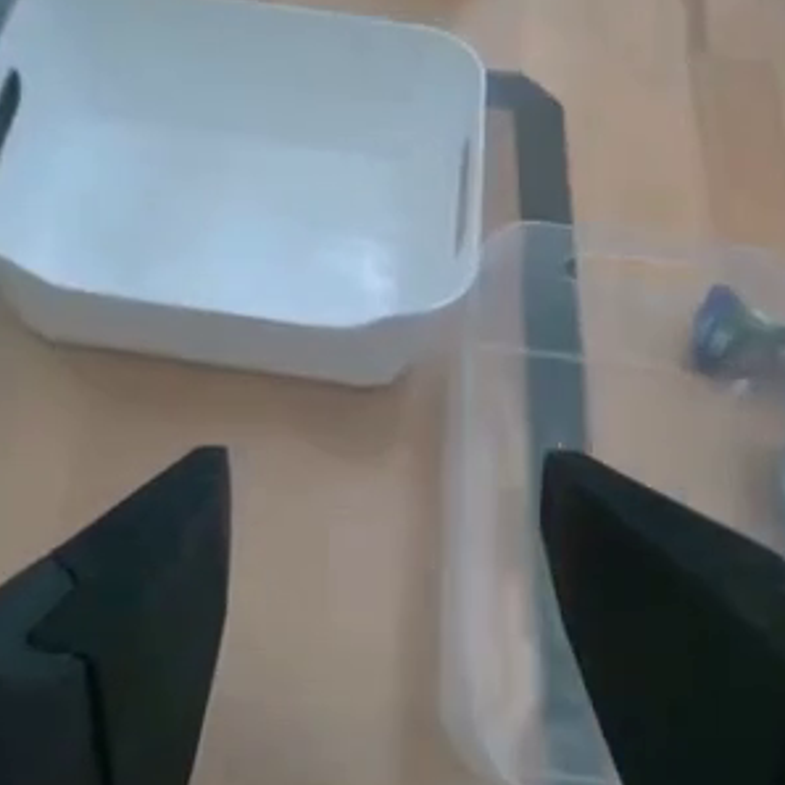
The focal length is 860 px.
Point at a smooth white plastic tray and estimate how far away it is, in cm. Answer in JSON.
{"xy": [212, 185], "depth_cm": 41.2}
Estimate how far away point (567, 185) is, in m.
0.433
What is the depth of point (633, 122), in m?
0.456
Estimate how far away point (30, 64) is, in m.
0.363
